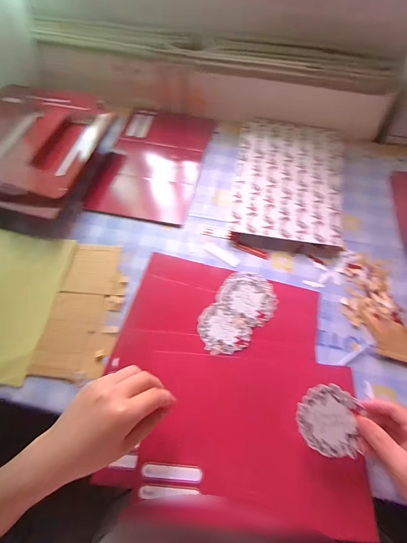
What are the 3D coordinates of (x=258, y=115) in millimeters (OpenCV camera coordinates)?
(115, -326, 608)

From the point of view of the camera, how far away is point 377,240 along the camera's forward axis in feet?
1.56

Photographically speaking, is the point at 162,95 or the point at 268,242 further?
the point at 162,95

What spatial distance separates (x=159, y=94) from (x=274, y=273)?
1.428 ft

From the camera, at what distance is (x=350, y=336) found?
396 millimetres

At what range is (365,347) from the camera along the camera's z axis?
38.6 centimetres

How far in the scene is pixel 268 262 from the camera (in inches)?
17.80

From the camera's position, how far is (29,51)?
56.9cm

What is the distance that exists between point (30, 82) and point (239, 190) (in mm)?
496

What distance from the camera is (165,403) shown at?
0.30 metres

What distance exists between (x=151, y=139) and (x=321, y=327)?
0.53m

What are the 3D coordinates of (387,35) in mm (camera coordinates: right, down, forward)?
(312, -400, 493)

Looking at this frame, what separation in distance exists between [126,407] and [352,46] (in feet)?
2.23

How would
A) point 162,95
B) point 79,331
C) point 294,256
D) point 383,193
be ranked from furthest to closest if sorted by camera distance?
point 162,95 > point 383,193 > point 294,256 > point 79,331

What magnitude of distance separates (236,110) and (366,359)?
0.52m

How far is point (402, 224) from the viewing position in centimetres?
54.4

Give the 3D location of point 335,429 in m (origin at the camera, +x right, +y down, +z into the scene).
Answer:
(0.144, 0.171, 0.316)

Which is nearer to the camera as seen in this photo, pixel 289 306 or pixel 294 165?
pixel 289 306

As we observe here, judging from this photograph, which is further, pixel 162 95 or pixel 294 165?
pixel 162 95

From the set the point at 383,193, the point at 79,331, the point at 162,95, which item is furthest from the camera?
the point at 162,95

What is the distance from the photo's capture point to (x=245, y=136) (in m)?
0.56

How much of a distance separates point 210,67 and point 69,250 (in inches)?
16.82

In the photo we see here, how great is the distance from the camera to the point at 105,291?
0.42 m
